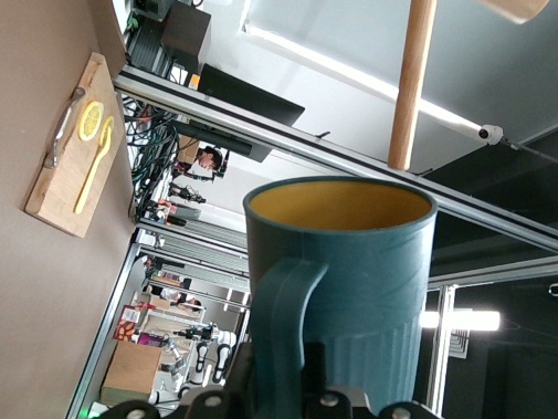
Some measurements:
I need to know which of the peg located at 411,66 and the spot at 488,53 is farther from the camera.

the spot at 488,53

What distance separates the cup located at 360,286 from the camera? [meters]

0.14 metres

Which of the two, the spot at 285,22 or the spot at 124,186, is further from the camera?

the spot at 285,22

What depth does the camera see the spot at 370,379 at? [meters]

0.15 metres

